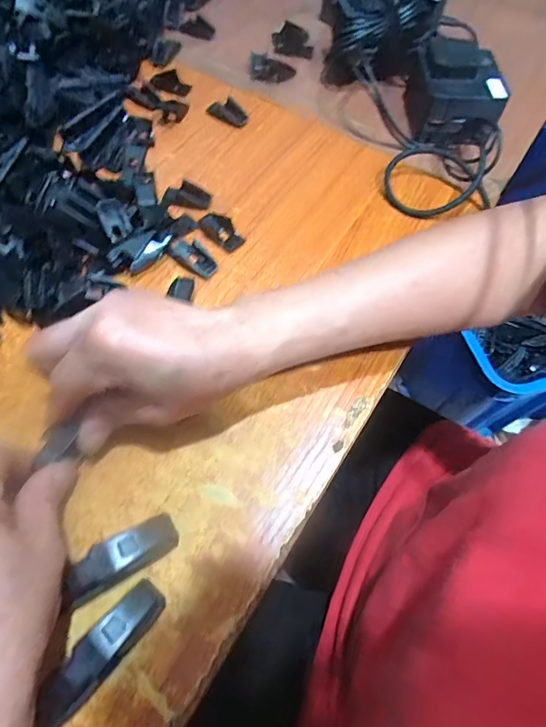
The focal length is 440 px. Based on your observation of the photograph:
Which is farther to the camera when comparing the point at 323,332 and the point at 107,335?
the point at 323,332

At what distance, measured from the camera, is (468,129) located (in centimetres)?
38.9

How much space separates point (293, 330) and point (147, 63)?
392mm

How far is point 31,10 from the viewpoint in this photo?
15.78 inches

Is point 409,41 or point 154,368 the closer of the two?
point 154,368

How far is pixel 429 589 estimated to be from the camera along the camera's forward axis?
266mm

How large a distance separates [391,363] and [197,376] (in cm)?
14.6

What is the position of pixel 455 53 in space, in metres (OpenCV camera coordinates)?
(0.159, -0.271, 0.380)

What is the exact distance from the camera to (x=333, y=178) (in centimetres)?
38.4

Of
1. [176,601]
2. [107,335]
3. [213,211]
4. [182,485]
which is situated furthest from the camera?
[213,211]

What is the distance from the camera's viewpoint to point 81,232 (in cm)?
33.3

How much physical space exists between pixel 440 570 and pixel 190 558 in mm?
150

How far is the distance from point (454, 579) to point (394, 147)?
0.356m

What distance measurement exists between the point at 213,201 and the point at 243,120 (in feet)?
0.355

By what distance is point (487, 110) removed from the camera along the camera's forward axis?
378mm

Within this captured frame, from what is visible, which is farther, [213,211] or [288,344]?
[213,211]

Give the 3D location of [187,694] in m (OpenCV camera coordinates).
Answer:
(-0.044, 0.169, 0.223)

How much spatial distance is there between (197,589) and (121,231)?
0.255 meters

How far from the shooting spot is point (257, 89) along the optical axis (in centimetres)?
44.1

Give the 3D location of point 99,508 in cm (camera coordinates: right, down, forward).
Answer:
(-10.5, 8.8, 26.4)

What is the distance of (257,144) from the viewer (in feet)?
1.318

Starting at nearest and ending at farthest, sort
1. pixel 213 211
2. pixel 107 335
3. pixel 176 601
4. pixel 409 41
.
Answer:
pixel 107 335
pixel 176 601
pixel 213 211
pixel 409 41

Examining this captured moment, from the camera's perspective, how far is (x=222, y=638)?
0.232 meters
